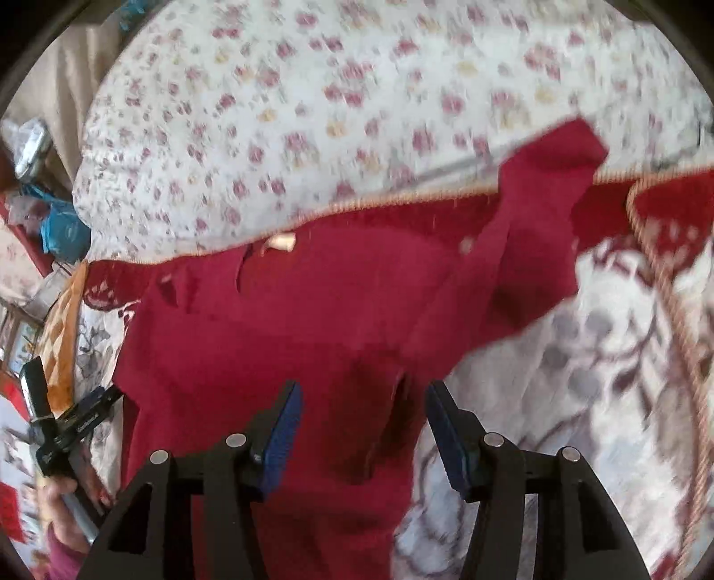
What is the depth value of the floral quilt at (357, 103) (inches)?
Depth: 9.9 in.
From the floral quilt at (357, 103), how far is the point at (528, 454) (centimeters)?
~35.1 cm
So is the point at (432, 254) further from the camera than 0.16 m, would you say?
Yes.
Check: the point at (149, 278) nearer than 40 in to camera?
Yes.
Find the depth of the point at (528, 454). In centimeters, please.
The depth is 6.9 cm.
